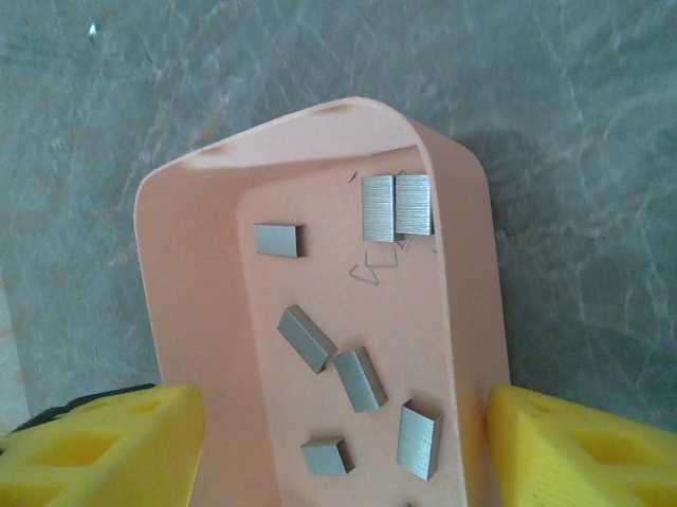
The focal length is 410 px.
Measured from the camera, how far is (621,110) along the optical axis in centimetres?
9.3

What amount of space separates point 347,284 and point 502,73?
0.08 metres

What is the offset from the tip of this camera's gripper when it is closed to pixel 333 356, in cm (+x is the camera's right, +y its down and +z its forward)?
(-0.4, 0.6, 6.5)

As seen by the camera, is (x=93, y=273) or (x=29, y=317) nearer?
(x=93, y=273)

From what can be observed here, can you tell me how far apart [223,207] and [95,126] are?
0.17m

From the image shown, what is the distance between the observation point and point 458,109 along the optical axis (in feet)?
0.39

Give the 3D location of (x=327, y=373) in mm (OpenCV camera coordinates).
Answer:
(-6, 49, 163)

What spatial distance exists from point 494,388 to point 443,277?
0.03 m

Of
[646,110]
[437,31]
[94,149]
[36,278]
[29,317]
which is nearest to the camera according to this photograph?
[646,110]

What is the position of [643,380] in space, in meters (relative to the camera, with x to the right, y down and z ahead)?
(0.072, 0.031, 0.098)

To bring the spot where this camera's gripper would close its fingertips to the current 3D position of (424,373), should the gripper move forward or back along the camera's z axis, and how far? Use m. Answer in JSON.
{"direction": "forward", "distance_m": 0.041}

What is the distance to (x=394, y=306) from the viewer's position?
13.9 cm

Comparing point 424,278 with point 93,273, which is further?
point 93,273

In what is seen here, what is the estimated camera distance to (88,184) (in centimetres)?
29.8

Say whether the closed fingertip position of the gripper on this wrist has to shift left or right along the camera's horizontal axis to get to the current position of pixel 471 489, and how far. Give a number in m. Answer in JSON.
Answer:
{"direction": "right", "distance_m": 0.026}

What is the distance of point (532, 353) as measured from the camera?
114 millimetres

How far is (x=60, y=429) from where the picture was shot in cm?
7.0

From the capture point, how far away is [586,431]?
70 millimetres

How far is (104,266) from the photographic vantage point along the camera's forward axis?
0.992ft

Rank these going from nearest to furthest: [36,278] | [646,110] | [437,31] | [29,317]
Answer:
[646,110]
[437,31]
[36,278]
[29,317]

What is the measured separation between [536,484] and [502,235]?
64 mm

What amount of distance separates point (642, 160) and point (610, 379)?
0.05m

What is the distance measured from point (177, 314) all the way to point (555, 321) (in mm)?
132

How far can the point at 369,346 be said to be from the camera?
14.8 centimetres

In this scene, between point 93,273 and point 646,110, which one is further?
point 93,273

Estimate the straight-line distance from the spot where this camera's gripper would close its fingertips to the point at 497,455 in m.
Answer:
0.03

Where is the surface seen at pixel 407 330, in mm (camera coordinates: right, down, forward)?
(21, 26, 137)
